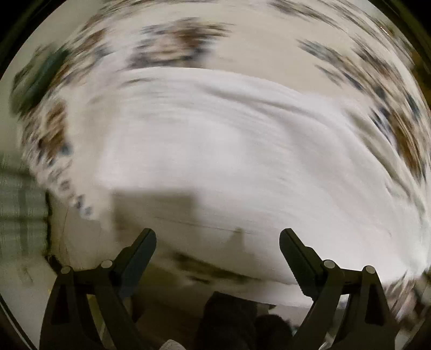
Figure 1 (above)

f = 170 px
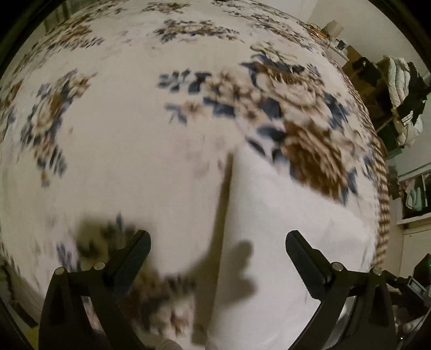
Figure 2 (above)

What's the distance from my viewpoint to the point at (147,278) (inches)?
Depth: 5.6 inches.
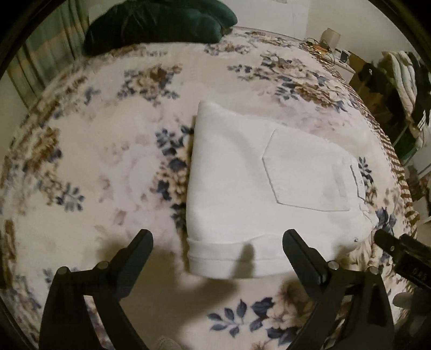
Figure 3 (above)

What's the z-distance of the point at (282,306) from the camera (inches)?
Around 6.1 inches.
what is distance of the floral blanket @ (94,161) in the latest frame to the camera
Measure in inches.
Its depth is about 9.3 inches.
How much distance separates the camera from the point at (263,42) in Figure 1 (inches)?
It's 10.4 inches away.
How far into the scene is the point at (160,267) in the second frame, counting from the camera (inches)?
Looks like 5.8 inches.
